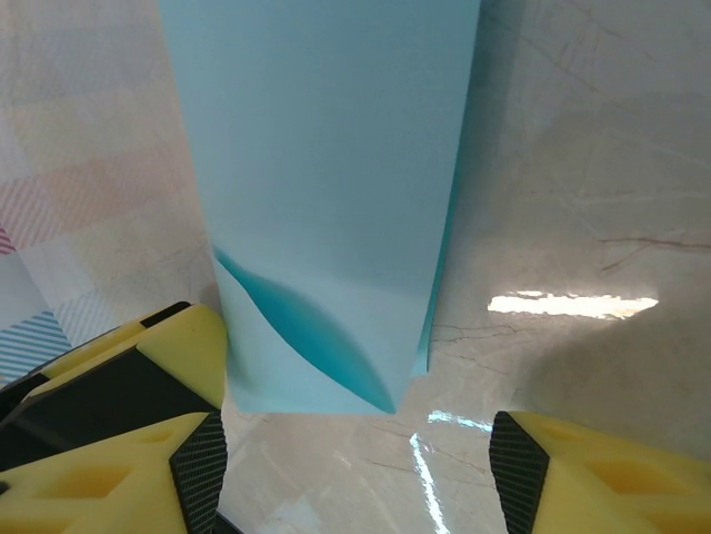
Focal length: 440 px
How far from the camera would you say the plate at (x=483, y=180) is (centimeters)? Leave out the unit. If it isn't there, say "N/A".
N/A
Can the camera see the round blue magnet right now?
no
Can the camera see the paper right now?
yes
